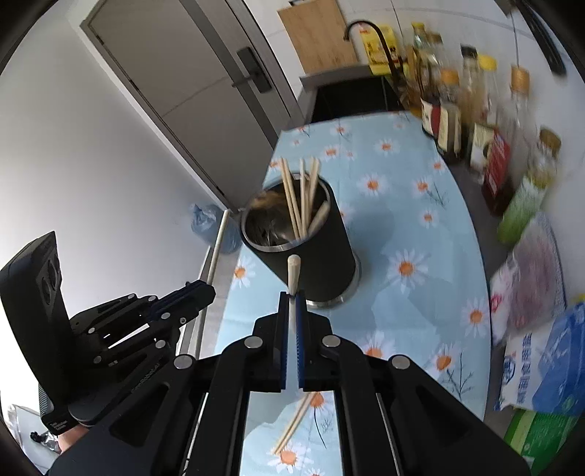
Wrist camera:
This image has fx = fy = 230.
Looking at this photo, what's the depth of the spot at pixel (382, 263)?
12.8 inches

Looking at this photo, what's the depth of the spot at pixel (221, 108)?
43.6 inches

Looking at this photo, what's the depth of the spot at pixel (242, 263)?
17.1 inches

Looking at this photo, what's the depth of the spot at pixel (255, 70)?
34.5 inches

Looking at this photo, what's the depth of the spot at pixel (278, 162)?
22.8 inches

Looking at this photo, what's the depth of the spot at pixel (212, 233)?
61.1 inches

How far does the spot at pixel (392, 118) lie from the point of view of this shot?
20.1 inches

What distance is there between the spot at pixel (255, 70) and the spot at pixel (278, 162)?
28.5 inches

